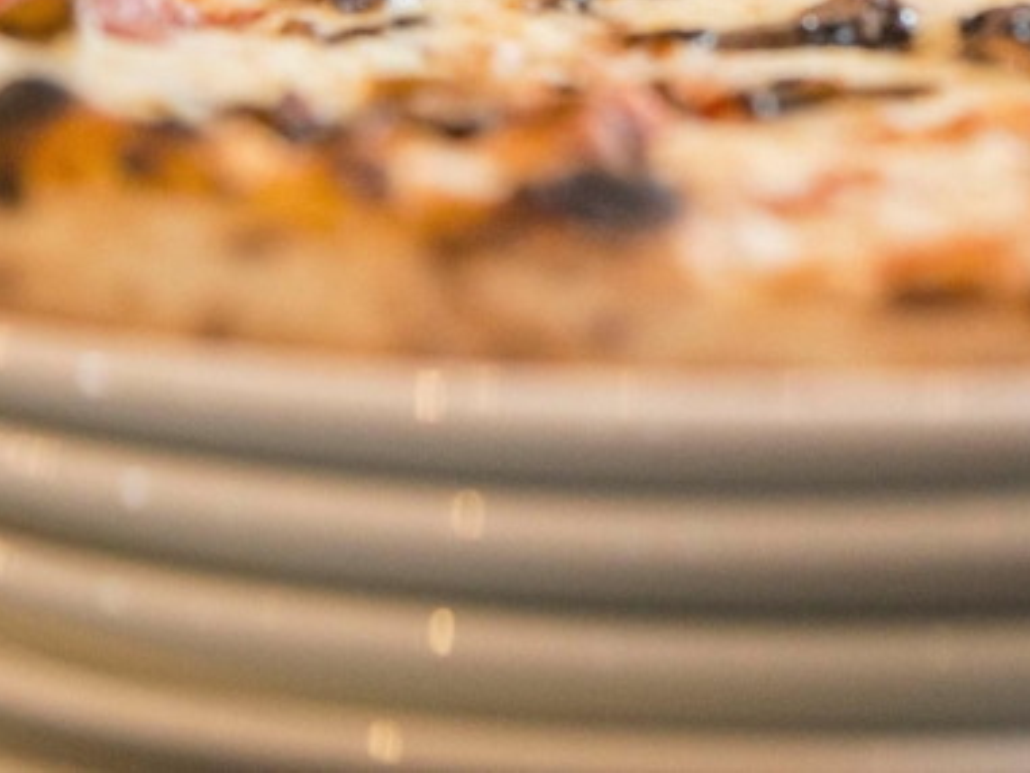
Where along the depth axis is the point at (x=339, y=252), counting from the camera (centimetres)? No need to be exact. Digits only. 35
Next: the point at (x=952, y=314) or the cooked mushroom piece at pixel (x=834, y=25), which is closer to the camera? point at (x=952, y=314)
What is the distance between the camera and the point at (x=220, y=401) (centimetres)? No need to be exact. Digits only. 32
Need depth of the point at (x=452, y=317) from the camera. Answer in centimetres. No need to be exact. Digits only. 34
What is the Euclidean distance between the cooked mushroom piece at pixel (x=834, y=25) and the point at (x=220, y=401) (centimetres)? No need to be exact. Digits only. 12
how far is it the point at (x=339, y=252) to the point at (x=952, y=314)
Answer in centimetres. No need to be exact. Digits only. 6
